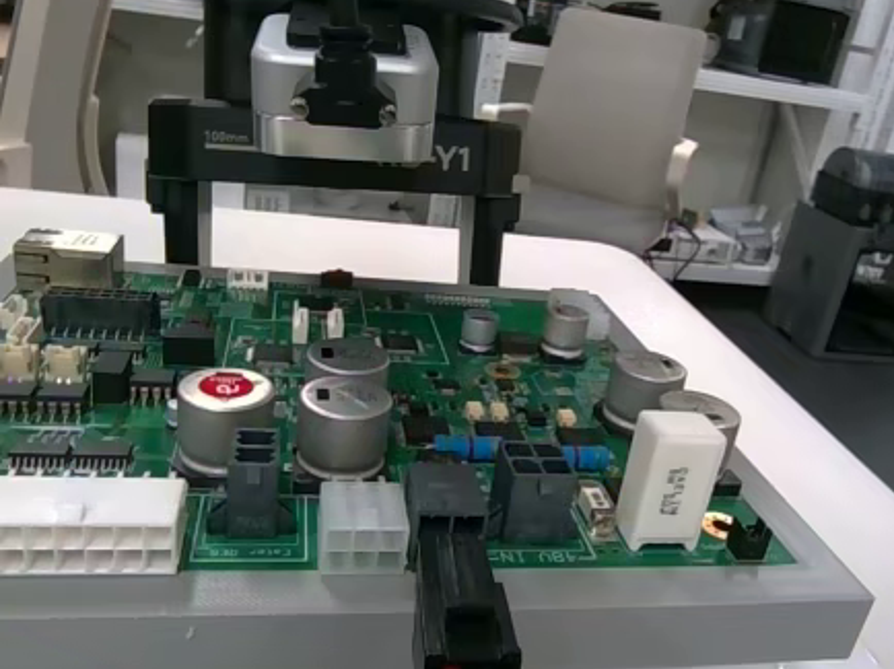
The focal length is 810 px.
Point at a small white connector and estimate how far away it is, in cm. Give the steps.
Pixel: (36, 525)
Edge pixels: (93, 476), (93, 573)
Apparent size = 573 - 476 = 97 px
Actual size: about 1.6 cm
Depth = focal length * actual size / apparent size = 810 * 1.6 / 97 = 13.4 cm
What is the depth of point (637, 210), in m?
2.274
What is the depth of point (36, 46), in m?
1.095
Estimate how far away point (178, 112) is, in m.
0.236
